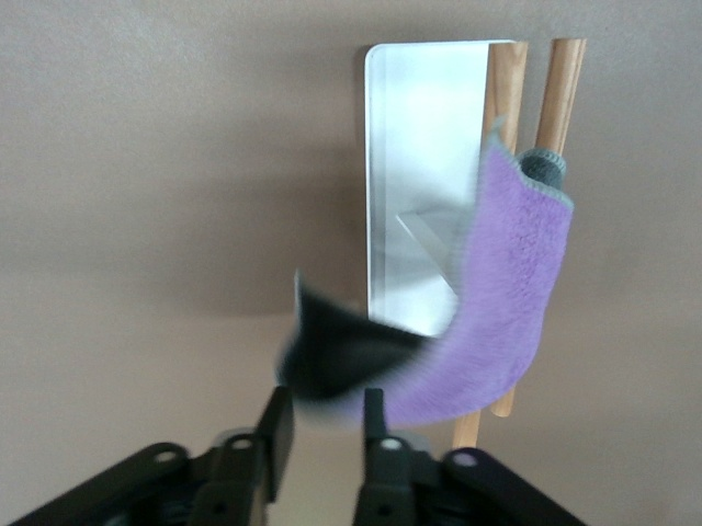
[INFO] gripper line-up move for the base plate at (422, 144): 5.9 cm to the right, then 13.8 cm up.
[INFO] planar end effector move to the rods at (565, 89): 11.0 cm to the right, then 14.3 cm up.
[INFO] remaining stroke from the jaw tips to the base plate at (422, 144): 15.0 cm.
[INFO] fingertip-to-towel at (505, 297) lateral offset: 8.1 cm to the right.
